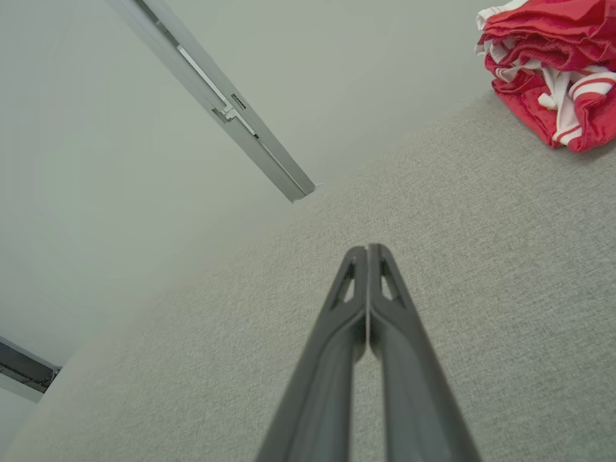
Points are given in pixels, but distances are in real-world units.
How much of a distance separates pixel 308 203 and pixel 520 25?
291 millimetres

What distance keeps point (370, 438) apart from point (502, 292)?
10.8 cm

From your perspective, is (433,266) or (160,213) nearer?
(433,266)

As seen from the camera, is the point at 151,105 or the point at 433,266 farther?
the point at 151,105

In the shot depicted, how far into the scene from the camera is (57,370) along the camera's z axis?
122.4 cm

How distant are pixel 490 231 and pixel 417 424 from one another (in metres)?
0.199

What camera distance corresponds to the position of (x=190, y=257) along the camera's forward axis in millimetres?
960

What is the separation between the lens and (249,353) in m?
0.300

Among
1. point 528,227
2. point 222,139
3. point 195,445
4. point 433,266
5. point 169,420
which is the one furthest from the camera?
point 222,139

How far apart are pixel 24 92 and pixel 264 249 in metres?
0.666

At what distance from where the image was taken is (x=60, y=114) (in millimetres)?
771

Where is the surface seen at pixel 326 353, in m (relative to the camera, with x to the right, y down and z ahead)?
(0.004, 0.024, 0.070)

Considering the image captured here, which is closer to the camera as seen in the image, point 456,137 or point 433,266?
point 433,266

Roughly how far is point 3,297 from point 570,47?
1.342 meters

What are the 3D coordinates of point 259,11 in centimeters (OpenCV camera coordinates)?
(-8.6, -39.4, 64.7)

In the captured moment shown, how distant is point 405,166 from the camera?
35.9 cm

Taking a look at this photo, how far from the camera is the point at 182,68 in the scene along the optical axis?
71.3cm

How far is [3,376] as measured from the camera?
953 mm

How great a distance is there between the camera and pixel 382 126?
74.9 centimetres

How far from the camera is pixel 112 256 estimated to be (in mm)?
966

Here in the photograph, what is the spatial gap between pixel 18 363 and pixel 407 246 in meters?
1.377

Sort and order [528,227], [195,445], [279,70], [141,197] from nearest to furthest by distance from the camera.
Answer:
[528,227] < [195,445] < [279,70] < [141,197]

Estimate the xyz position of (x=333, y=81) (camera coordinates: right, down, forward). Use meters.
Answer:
(0.052, -0.297, 0.704)
